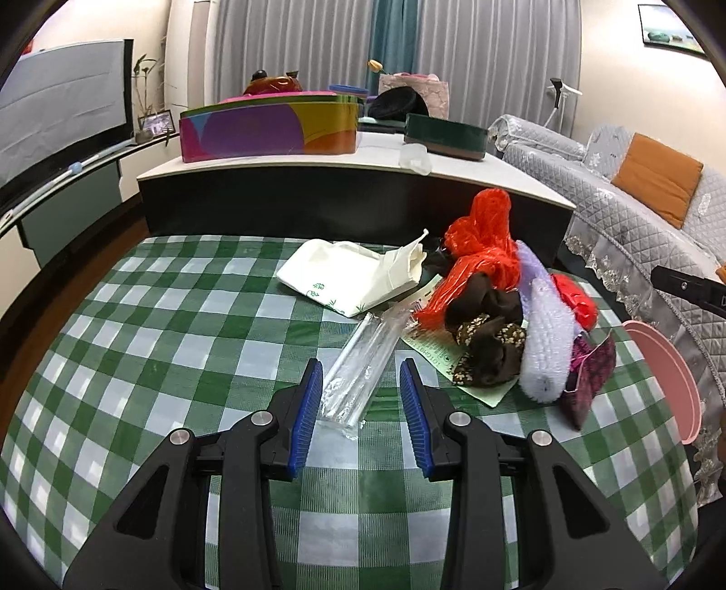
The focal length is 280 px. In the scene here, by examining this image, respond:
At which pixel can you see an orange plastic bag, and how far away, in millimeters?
(480, 244), 231 millimeters

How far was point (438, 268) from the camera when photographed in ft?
0.894

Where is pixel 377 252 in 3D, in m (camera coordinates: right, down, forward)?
(0.016, -0.051, 0.319)

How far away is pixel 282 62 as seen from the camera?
1.454m

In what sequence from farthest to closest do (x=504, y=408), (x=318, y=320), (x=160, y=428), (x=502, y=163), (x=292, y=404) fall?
1. (x=502, y=163)
2. (x=318, y=320)
3. (x=504, y=408)
4. (x=160, y=428)
5. (x=292, y=404)

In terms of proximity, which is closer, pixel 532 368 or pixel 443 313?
pixel 532 368

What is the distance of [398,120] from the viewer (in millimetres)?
598

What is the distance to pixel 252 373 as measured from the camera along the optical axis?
0.604 feet

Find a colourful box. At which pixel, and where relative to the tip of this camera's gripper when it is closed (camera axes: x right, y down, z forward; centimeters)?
(268, 125), offset (-11.1, -23.6, 14.0)

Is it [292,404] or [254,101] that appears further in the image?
[254,101]

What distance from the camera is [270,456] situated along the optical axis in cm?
6.3

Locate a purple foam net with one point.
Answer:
(545, 344)

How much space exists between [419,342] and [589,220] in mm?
962

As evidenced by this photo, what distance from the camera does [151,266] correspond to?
27.5 centimetres

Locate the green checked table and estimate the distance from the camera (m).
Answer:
[149, 344], 0.188 m

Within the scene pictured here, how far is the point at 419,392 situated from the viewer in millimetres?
93

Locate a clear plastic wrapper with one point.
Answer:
(363, 363)

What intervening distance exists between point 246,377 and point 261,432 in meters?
0.126

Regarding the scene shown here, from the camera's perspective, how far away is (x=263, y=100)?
251mm

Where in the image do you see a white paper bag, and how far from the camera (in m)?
(345, 277), 0.269 m

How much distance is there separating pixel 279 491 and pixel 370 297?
0.530 feet

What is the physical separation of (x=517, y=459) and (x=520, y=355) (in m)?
0.136

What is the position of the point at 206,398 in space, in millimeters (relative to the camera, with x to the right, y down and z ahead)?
(-108, 71, 162)
